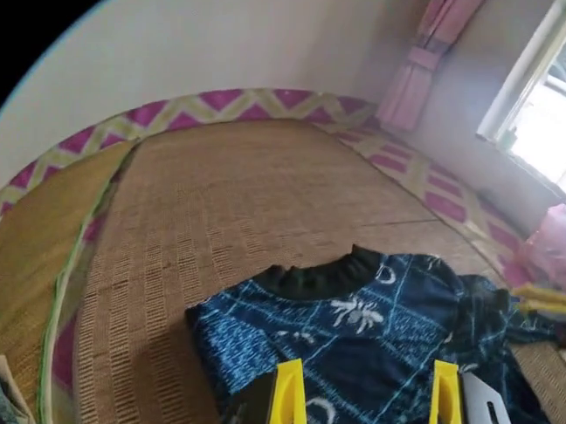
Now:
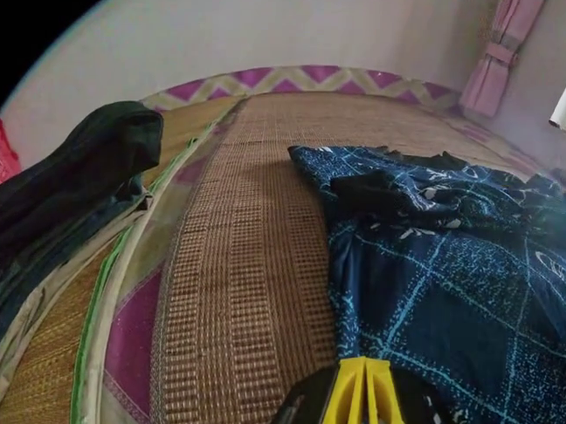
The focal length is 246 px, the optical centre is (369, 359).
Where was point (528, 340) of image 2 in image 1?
out of view
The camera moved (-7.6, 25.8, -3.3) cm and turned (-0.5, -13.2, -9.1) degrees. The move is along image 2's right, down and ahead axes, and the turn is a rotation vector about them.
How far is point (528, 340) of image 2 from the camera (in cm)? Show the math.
In image 1: out of view, so can't triangulate
Estimated depth ≈ 22.1 cm
